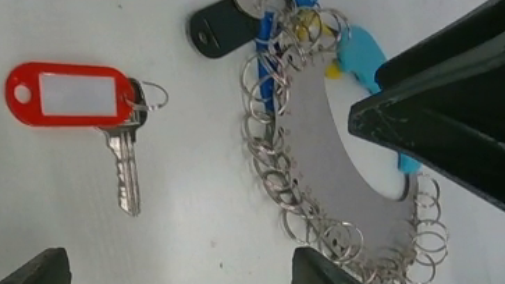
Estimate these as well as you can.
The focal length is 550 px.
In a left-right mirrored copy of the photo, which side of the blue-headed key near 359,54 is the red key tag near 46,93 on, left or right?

right

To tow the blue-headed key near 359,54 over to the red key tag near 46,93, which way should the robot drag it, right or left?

left

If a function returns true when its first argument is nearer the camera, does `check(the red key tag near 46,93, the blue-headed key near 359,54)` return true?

yes

